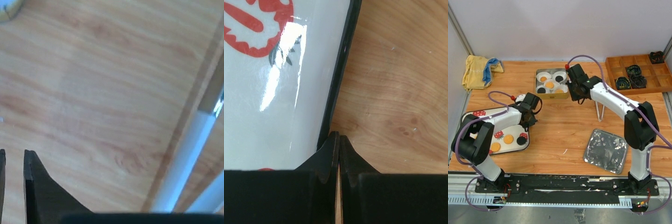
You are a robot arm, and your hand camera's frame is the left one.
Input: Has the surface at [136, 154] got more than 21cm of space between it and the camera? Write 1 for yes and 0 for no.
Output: 1
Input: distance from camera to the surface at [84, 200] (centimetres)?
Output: 26.5cm
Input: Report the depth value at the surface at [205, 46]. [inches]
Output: 10.4in
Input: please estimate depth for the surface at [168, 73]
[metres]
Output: 0.260m
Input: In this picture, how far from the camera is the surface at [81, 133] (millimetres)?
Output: 252mm
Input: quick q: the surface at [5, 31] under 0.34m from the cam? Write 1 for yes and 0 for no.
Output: 1
